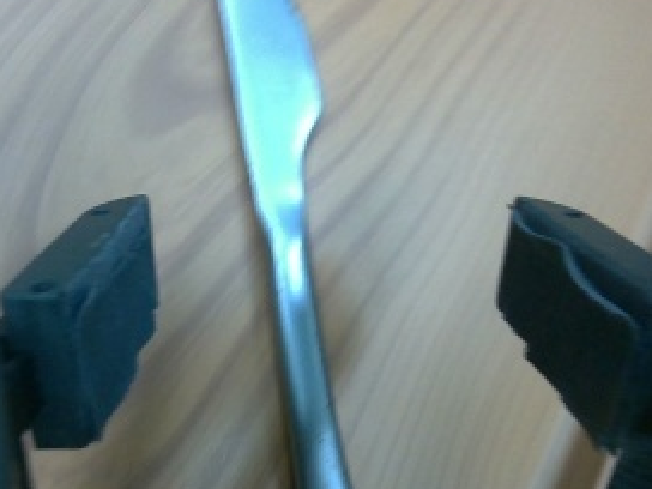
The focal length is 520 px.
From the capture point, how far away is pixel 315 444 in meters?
0.119

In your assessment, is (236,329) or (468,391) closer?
(236,329)

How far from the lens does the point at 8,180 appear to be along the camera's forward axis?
107 millimetres

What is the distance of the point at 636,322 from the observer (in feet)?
0.238

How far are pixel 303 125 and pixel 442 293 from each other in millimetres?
58

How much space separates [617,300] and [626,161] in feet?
0.387

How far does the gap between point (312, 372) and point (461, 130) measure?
81 mm

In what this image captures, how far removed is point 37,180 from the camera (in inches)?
4.30

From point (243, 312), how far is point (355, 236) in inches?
1.40

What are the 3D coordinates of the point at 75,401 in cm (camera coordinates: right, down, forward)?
(-3.3, 2.1, 6.6)

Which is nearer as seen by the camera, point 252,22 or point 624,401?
point 624,401

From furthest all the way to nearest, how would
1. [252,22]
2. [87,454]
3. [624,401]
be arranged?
1. [252,22]
2. [87,454]
3. [624,401]

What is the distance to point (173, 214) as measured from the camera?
11.9 centimetres

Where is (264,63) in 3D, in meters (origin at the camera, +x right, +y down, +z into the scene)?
(-0.016, -0.046, 0.132)

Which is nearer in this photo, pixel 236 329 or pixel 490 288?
pixel 236 329

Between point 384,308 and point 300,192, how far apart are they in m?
0.037

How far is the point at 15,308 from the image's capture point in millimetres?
62

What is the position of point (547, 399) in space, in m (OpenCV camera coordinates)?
(0.062, 0.044, 0.150)

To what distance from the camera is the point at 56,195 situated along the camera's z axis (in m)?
0.110

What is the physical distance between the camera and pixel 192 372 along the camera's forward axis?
11.6 cm

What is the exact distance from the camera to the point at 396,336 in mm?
135

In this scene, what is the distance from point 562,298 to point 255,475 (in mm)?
77

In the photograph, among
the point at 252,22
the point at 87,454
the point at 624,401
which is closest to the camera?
the point at 624,401
